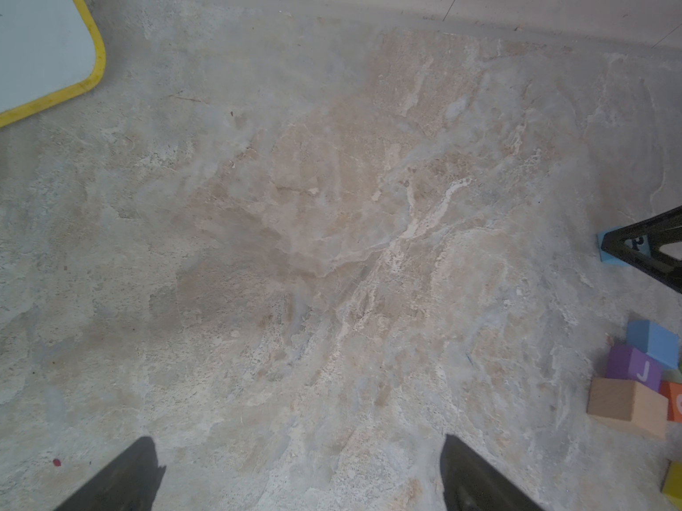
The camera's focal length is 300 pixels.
**Question:** What's the sideways correction so the jaws line up with the cube at <646, 335>?
a. left by 28.3 centimeters
b. right by 28.3 centimeters
**Answer:** b

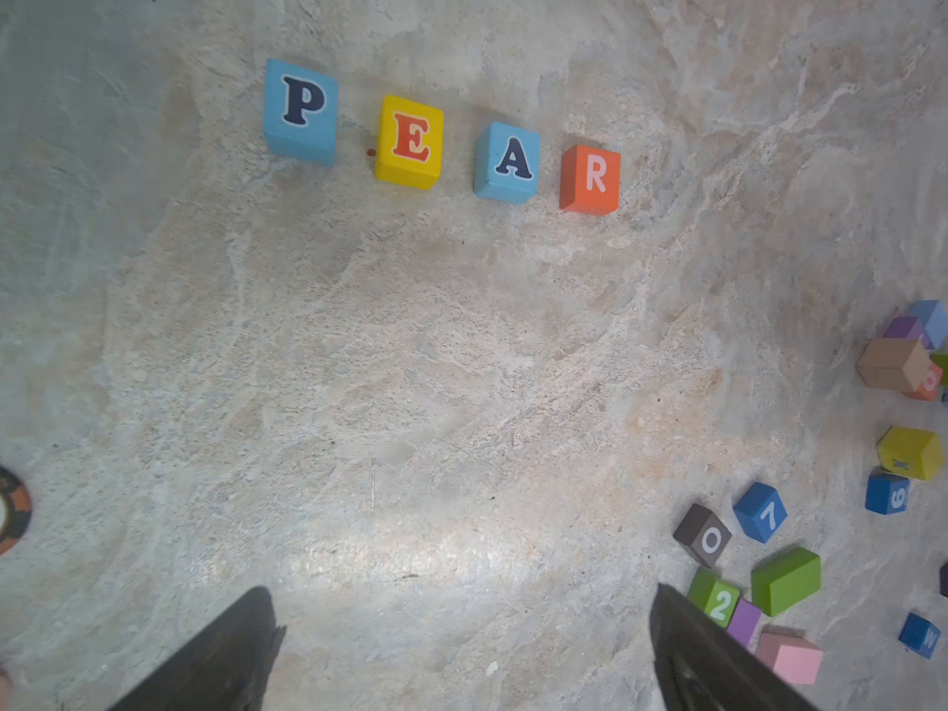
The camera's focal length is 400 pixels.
**Question:** What's the sideways correction so the jaws line up with the cube at <507, 161>?
a. left by 2.1 centimeters
b. right by 2.1 centimeters
**Answer:** b

